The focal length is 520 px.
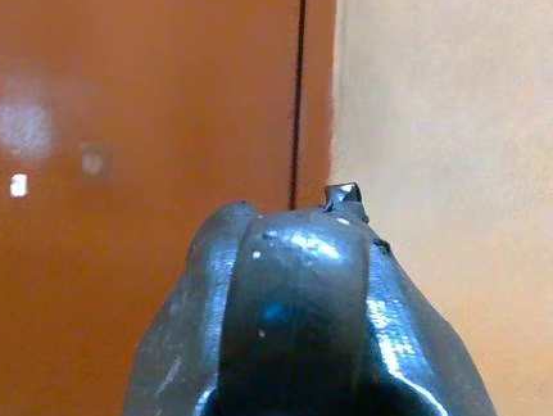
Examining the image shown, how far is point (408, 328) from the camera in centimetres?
6.4

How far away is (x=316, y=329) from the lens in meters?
0.058

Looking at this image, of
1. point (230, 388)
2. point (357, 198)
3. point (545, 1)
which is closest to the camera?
point (230, 388)

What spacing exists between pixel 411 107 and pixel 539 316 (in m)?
0.231

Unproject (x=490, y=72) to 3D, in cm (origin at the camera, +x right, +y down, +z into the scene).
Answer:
(20.3, -12.9, 50.7)

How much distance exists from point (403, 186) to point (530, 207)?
0.375 ft

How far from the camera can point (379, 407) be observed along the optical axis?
2.34 inches

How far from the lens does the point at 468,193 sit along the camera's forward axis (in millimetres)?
504

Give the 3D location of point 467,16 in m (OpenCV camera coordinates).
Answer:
(0.184, -0.186, 0.513)

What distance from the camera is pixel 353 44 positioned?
58.8 cm

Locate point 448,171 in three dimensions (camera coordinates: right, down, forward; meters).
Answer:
(0.165, -0.036, 0.516)

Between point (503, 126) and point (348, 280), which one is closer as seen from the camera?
point (348, 280)

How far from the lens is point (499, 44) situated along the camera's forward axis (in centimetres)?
50.3

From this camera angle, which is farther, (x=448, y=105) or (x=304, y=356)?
(x=448, y=105)

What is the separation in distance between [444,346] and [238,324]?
2.5 centimetres

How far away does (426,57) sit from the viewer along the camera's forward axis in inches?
21.06

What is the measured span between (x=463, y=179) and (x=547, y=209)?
0.075 m

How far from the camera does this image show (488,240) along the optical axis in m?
0.500

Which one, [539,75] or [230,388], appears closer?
[230,388]

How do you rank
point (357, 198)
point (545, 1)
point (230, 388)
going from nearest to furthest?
1. point (230, 388)
2. point (357, 198)
3. point (545, 1)

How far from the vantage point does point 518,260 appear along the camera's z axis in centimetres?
49.3

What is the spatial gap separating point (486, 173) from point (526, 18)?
14.7 centimetres
